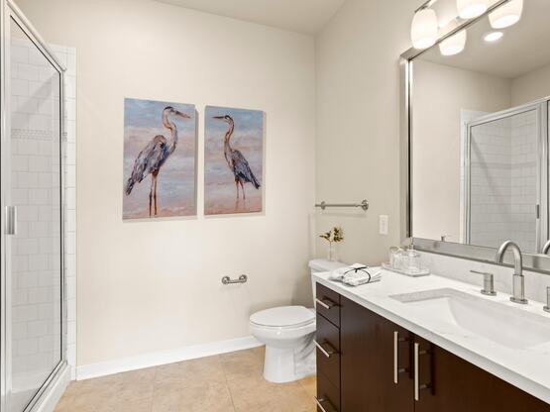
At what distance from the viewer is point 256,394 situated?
194 cm

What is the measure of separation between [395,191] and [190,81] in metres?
1.67

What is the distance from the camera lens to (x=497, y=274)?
1.22 metres

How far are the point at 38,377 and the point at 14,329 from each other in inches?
14.9

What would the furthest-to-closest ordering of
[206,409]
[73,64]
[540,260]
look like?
[73,64] > [206,409] > [540,260]

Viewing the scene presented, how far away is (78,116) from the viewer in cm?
217

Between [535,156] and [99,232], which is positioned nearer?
[535,156]

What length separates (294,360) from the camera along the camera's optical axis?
2096mm

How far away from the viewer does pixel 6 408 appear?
5.01ft

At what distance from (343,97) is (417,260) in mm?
1332

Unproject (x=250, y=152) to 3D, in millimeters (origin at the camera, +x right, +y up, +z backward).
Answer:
(-191, 425, -2539)

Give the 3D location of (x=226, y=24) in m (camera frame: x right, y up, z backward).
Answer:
(-0.37, 1.41, -2.51)

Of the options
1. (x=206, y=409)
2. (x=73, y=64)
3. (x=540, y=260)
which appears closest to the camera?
(x=540, y=260)

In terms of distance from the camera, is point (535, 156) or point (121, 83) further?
point (121, 83)

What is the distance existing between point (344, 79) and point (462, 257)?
4.93 ft

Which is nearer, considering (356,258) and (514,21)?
(514,21)

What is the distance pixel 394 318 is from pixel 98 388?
1.96 meters

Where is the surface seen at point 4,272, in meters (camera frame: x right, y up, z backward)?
(-1.26, -0.31, -1.55)

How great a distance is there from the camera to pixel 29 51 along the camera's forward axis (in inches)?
69.6

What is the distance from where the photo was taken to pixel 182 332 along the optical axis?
7.89 ft

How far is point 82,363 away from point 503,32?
293cm

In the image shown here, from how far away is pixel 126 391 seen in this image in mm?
2013

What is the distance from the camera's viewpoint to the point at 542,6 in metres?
1.10
